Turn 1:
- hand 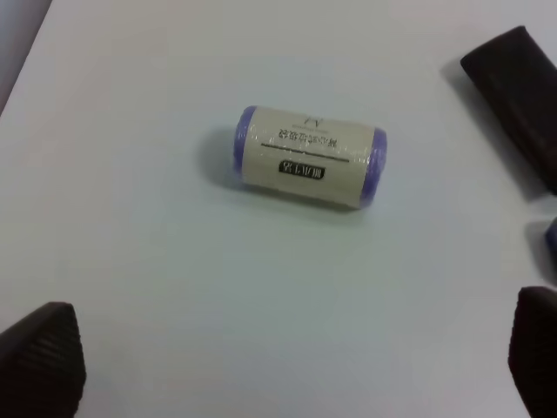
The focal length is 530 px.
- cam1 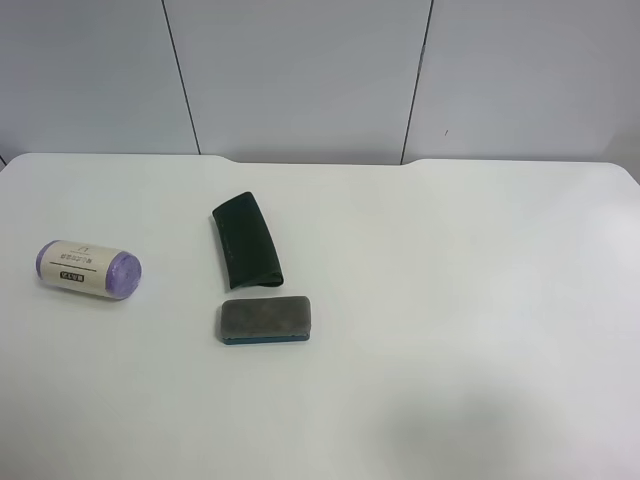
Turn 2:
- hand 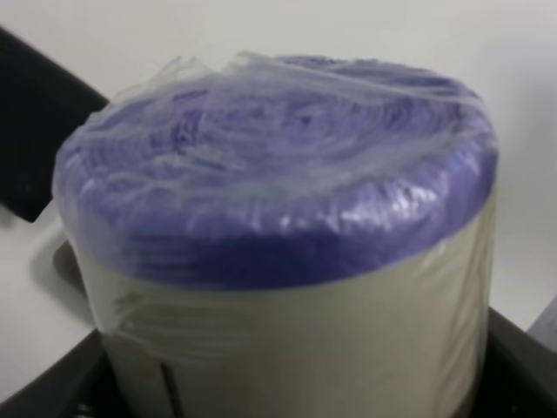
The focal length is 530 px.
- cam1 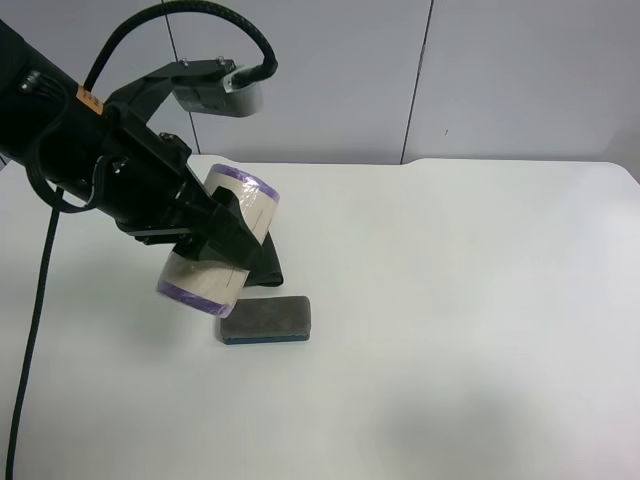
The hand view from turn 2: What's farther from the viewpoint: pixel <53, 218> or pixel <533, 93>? pixel <533, 93>
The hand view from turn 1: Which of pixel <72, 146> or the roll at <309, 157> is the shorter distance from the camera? the roll at <309, 157>
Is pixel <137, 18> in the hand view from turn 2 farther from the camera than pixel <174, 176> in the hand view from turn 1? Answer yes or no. no
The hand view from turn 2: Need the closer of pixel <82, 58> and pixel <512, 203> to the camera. pixel <82, 58>
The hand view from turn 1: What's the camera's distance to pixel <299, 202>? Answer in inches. 17.4 in
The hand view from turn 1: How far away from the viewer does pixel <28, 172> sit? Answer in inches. 17.9 in
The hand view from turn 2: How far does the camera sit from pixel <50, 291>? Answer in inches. 11.1 in
